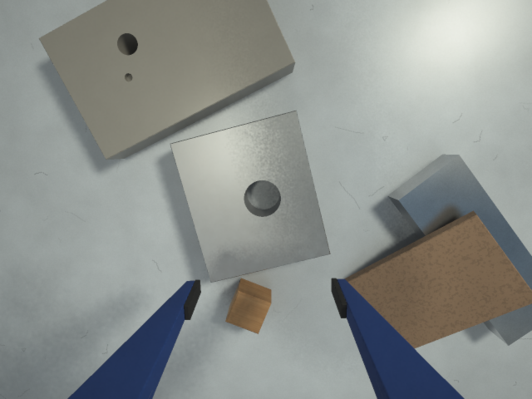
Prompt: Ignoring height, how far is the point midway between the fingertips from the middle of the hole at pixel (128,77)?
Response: 14 cm

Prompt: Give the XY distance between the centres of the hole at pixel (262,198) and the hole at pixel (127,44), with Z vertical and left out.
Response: 13 cm

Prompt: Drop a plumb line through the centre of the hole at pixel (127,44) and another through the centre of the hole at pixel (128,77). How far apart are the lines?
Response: 2 cm

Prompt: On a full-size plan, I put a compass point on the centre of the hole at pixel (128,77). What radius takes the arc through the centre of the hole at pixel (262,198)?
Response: 11 cm

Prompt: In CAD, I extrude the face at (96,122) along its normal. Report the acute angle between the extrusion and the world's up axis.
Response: 0 degrees

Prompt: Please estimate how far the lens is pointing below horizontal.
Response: 81 degrees

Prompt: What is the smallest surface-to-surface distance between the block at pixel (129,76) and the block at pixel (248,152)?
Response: 1 cm

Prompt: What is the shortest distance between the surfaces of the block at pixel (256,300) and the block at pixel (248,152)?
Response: 1 cm

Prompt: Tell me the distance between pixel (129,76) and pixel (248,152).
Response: 9 cm

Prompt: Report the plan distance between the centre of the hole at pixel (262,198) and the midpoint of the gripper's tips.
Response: 3 cm

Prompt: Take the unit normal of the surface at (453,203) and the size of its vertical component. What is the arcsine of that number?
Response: 90 degrees

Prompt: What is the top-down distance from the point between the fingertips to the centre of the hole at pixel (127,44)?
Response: 16 cm

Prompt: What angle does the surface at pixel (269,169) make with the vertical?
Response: 90 degrees

